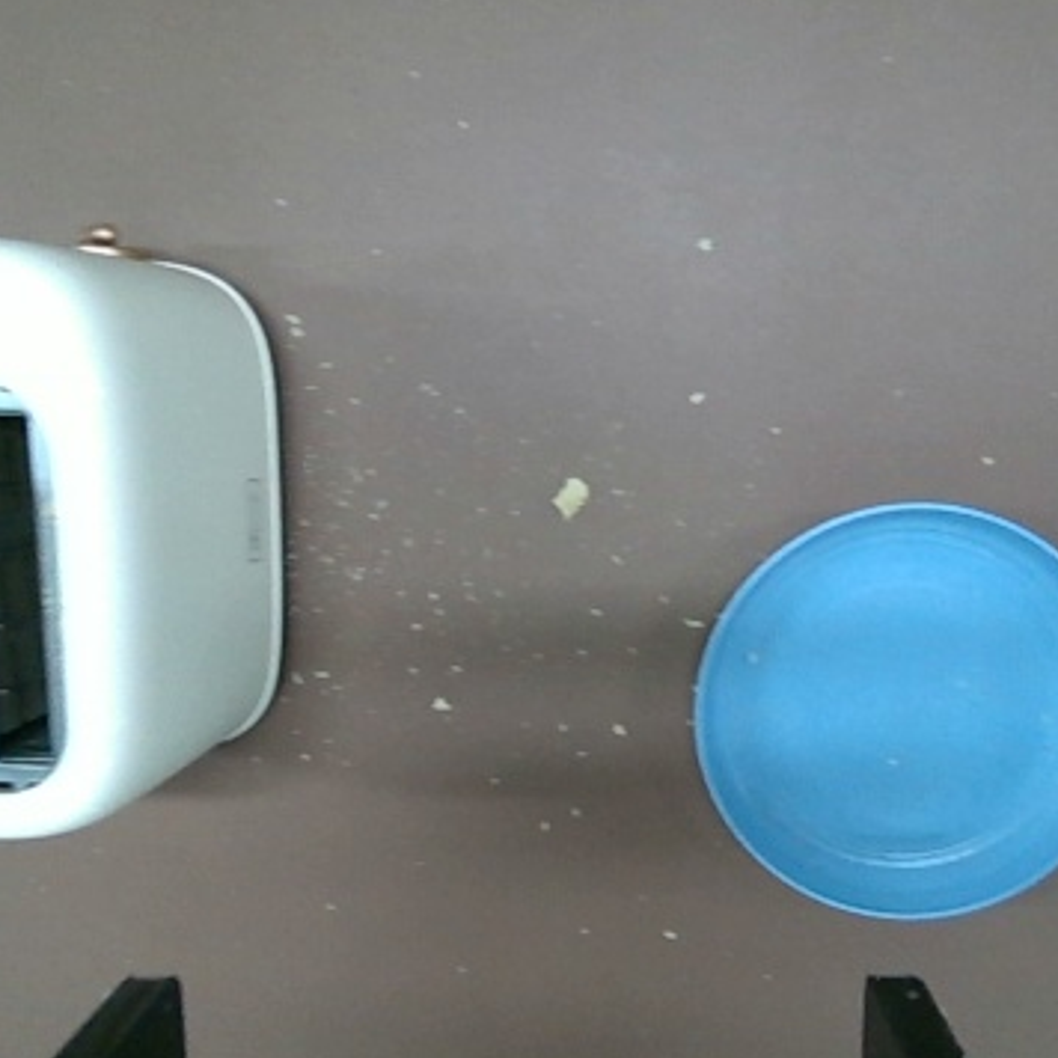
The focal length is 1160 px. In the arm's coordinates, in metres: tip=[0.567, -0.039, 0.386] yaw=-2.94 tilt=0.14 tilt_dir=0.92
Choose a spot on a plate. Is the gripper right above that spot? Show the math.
Plate: pixel (919, 679)
Where the gripper would land: (665, 547)
Offset right in the picture ≈ 0.119 m
Offset up in the picture ≈ -0.062 m
Picture right, in the arm's axes = (cos(yaw), sin(yaw)) = (cos(-2.94), sin(-2.94)) = (-0.980, -0.200)
Picture up, in the arm's axes = (-sin(yaw), cos(yaw)) = (0.200, -0.980)
Move = offset right · picture right + offset up · picture up = 0.119 · (-0.980, -0.200) + (-0.062) · (0.200, -0.980) = (-0.129, 0.037) m
Target = tip + move = (0.567, -0.039) + (-0.129, 0.037) = (0.438, -0.002) m
Distance to move = √((-0.129)² + 0.037²) = 0.134 m
Lined up (within 0.02 m)? 0.134 ≥ 0.02, so no
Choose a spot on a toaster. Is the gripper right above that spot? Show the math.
Toaster: pixel (78, 387)
Where the gripper would land: (665, 547)
Offset right in the picture ≈ -0.194 m
Offset up in the picture ≈ 0.084 m
Picture right, in the arm's axes = (cos(yaw), sin(yaw)) = (cos(-2.94), sin(-2.94)) = (-0.980, -0.200)
Picture up, in the arm's axes = (-sin(yaw), cos(yaw)) = (0.200, -0.980)
Move = offset right · picture right + offset up · picture up = -0.194 · (-0.980, -0.200) + 0.084 · (0.200, -0.980) = (0.207, -0.044) m
Target = tip + move = (0.567, -0.039) + (0.207, -0.044) = (0.774, -0.083) m
Distance to move = √(0.207² + (-0.044)²) = 0.212 m
Lined up (within 0.02 m)? 0.212 ≥ 0.02, so no
